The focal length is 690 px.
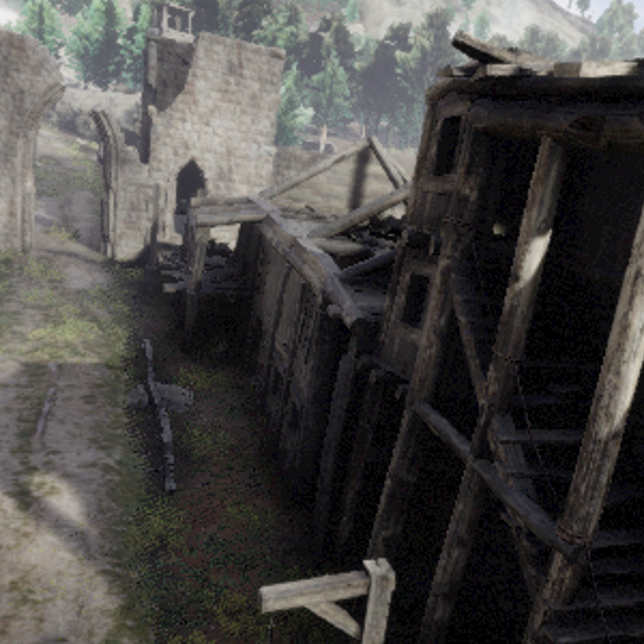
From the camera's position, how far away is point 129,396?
22.1 m

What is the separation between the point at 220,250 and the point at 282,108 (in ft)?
89.6

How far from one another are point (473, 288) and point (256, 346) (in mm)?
14340

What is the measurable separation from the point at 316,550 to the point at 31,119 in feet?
84.7

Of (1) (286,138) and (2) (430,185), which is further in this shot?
(1) (286,138)

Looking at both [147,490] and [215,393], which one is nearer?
[147,490]

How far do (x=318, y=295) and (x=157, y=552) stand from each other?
6.91 metres

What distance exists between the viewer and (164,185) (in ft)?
117

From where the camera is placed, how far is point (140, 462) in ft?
61.1

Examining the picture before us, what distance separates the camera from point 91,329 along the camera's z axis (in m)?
26.7

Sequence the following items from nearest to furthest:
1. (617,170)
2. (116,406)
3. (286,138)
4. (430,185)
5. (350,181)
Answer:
1. (617,170)
2. (430,185)
3. (116,406)
4. (350,181)
5. (286,138)

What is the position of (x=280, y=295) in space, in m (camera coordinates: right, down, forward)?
(-1.16, -0.76, 21.22)

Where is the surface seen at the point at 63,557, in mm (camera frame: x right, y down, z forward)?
(-5217, 4855, 14511)

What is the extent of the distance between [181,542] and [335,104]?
7217 centimetres

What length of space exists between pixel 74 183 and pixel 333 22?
42861 mm

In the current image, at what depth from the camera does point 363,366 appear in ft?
47.0

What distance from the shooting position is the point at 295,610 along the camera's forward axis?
13.0 meters

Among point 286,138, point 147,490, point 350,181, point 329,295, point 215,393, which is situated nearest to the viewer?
point 329,295

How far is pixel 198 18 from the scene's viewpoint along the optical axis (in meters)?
80.9

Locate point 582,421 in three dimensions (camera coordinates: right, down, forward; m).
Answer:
(4.42, 1.69, 11.05)

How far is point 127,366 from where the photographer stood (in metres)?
24.5

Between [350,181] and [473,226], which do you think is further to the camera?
[350,181]

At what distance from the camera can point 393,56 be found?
70.2 meters
